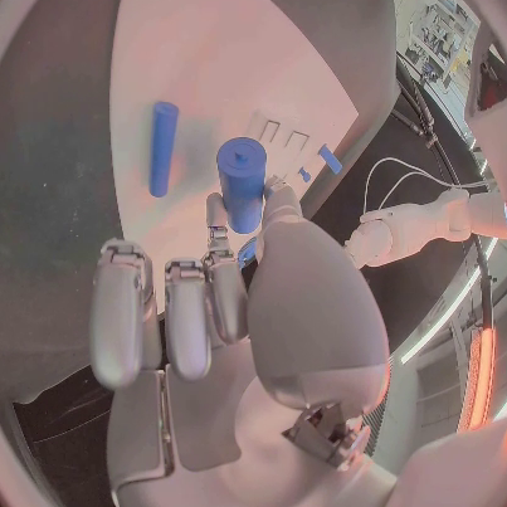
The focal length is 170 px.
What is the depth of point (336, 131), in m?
0.263
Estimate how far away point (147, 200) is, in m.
0.118
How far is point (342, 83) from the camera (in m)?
0.170
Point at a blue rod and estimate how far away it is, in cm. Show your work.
Position in the image: (164, 149)
Edge pixels: (158, 197), (166, 101)
Size in pixels = sqrt((166 - 158)**2 + (197 - 101)**2) = 96 px
True size ~ 5.0 cm
Distance from the camera = focal length * true size / size in pixels = 170 * 5.0 / 96 = 8.9 cm
